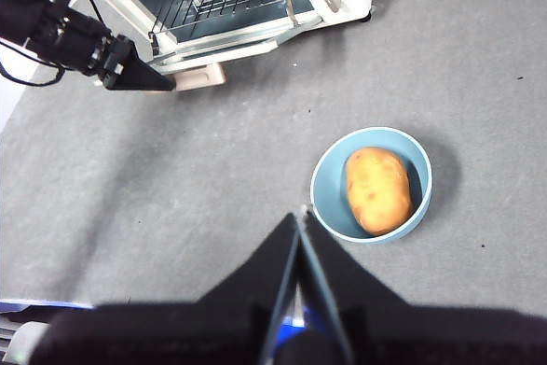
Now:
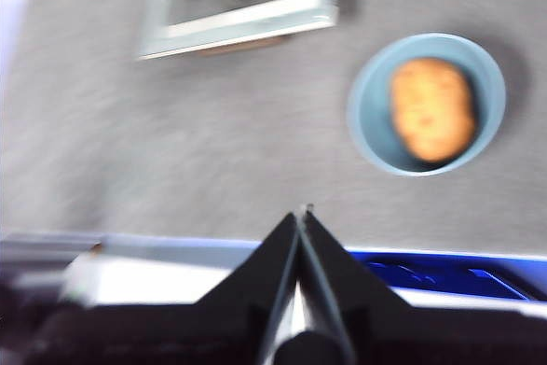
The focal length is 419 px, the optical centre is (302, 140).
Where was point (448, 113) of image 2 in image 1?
[388, 191]
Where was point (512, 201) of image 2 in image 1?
[443, 276]
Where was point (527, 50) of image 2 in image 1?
[457, 150]
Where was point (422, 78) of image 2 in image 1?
[369, 161]
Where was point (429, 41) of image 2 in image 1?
[377, 134]
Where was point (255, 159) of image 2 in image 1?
[221, 231]
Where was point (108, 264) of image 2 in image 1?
hidden
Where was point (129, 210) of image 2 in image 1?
[89, 278]
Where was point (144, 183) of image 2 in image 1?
[109, 252]
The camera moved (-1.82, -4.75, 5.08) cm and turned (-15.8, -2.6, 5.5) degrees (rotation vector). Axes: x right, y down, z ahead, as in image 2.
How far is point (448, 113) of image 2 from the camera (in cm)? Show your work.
In image 1: (388, 191)
Lens distortion: small
Corrected for the turn = (388, 191) rotated by (15.8, 2.6, -5.5) degrees = (408, 65)
Parallax in y = 65 − 113 = -48 px
Pixels from centre = 65 − 140 = -75 px
Depth = (focal length × move down − pixels from centre × move ahead) ÷ parallax = (419 × (-4.75) − (-75) × 5.08) ÷ (-48) = (-1990.25 − (-381)) ÷ (-48) = -1609.25 ÷ (-48) = 33.5 cm
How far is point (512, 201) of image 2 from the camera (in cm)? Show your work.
In image 1: (443, 276)
Lens distortion: small
Corrected for the turn = (443, 276) rotated by (15.8, 2.6, -5.5) degrees = (464, 143)
Parallax in y = 143 − 201 = -58 px
Pixels from centre = 143 − 140 = 3 px
Depth = (focal length × move down − pixels from centre × move ahead) ÷ parallax = (419 × (-4.75) − 3 × 5.08) ÷ (-58) = (-1990.25 − 15.24) ÷ (-58) = -2005.49 ÷ (-58) = 34.6 cm
